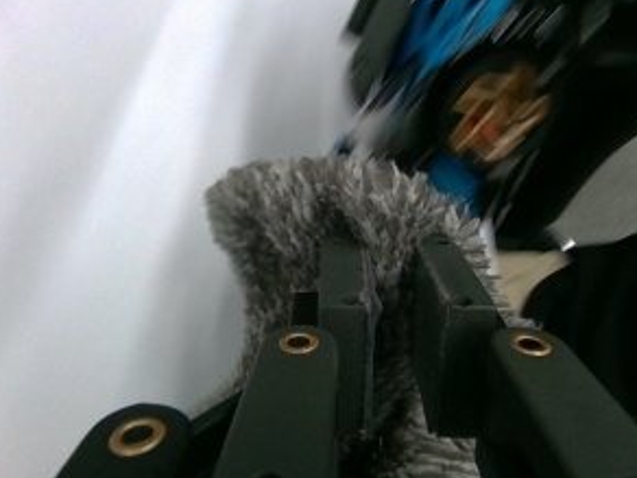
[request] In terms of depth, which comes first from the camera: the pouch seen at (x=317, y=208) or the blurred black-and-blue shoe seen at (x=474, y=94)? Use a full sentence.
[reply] Between the pouch seen at (x=317, y=208) and the blurred black-and-blue shoe seen at (x=474, y=94), the lens is nearest to the pouch.
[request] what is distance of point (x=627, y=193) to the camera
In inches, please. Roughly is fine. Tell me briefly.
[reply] The depth at point (x=627, y=193) is 50 in.
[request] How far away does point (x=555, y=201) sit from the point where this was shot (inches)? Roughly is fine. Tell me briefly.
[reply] Point (x=555, y=201) appears at a camera distance of 19 in.
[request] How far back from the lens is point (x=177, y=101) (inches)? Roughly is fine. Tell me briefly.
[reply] In camera coordinates, point (x=177, y=101) has a depth of 9 in.
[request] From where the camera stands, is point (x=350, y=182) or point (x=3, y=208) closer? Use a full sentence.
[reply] Comparing how far point (x=350, y=182) and point (x=3, y=208) are from the camera, the nearer is point (x=350, y=182).
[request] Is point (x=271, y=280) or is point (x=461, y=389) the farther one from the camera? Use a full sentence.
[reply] Ranking point (x=271, y=280) and point (x=461, y=389) by depth, the farther comes out as point (x=271, y=280).
